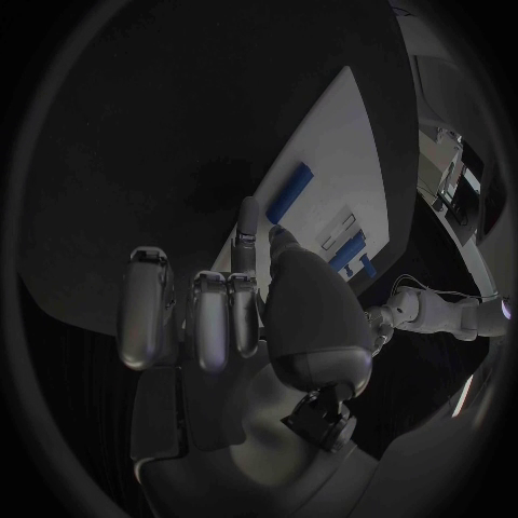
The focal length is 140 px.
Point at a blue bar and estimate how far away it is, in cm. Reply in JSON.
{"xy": [289, 191], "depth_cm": 11.7}
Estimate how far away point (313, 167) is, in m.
0.120
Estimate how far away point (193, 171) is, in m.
0.097
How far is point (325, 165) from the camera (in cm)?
12.1
